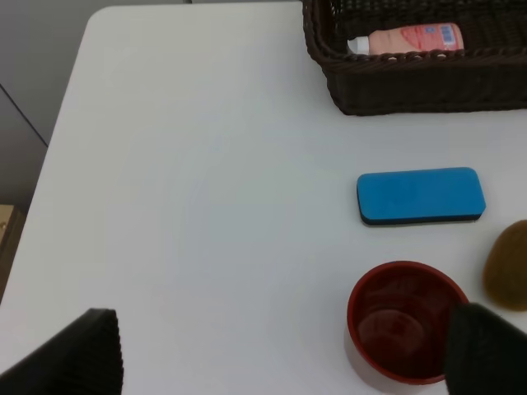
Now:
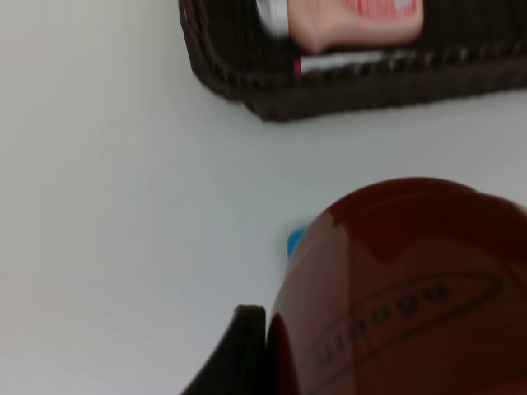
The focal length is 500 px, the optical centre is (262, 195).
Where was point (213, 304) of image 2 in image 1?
[303, 237]
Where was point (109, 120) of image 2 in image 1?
[242, 114]
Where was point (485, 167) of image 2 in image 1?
[515, 165]
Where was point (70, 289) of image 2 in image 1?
[201, 216]
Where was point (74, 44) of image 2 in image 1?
[225, 69]
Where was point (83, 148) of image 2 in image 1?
[222, 130]
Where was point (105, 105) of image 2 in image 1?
[241, 106]
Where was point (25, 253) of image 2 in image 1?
[174, 191]
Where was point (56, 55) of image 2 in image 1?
[212, 74]
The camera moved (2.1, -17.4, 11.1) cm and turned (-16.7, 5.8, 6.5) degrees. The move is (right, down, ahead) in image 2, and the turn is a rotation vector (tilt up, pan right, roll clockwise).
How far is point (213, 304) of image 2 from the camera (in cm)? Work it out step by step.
Match in image 1: (303, 237)
Lens distortion: small
Without the rotation = (303, 237) rotated by (16.7, -5.8, -6.5) degrees = (248, 88)
Disparity in y = 88 - 304 = -216 px
Pixels from centre = 88 - 195 = -107 px
Depth = (focal length * move down - pixels from centre * move ahead) / disparity = (500 * (-17.4) - (-107) * 11.1) / (-216) = (-8700 - (-1187.7)) / (-216) = -7512.3 / (-216) = 34.8 cm
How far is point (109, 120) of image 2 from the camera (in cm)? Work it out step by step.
Match in image 1: (242, 114)
Lens distortion: small
Without the rotation = (242, 114) rotated by (16.7, -5.8, -6.5) degrees = (167, -43)
Disparity in y = -43 - 120 = -163 px
Pixels from centre = -43 - 195 = -238 px
Depth = (focal length * move down - pixels from centre * move ahead) / disparity = (500 * (-17.4) - (-238) * 11.1) / (-163) = (-8700 - (-2641.8)) / (-163) = -6058.2 / (-163) = 37.2 cm
